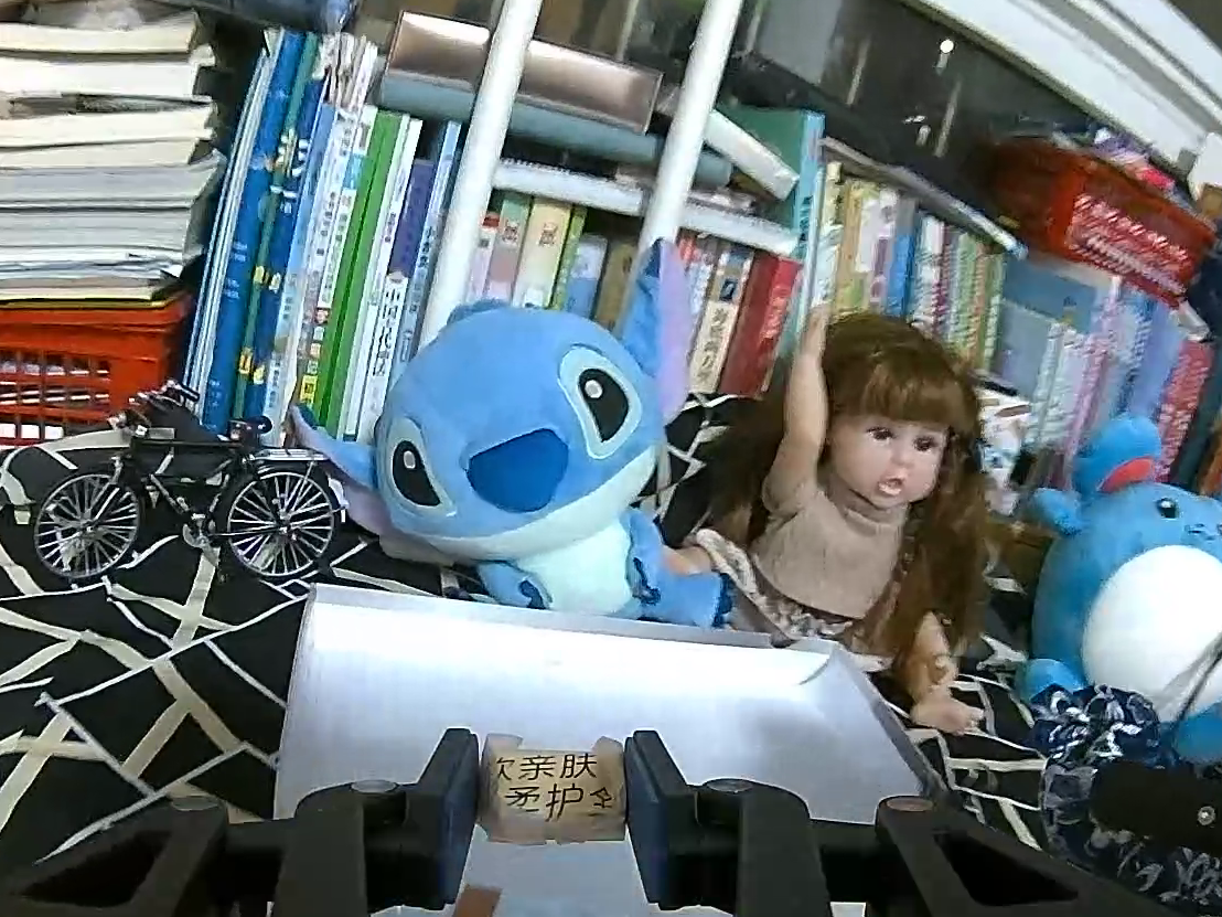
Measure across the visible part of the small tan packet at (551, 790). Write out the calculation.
Real span ≈ 1.6 cm
Opposite edges: (551, 845), (552, 750)
Span in pixels = √((552 − 551)² + (845 − 750)²) = 95 px
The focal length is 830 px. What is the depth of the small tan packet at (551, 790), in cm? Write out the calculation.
Distance from the camera = focal length × real span ÷ span in pixels = 830 × 1.6 ÷ 95 = 14.0 cm
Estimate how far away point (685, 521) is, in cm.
53.7
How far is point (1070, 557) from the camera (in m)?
0.521
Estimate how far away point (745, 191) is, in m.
0.481
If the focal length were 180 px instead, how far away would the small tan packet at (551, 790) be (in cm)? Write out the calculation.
Distance from the camera = focal length × real span ÷ span in pixels = 180 × 1.6 ÷ 95 = 3.0 cm
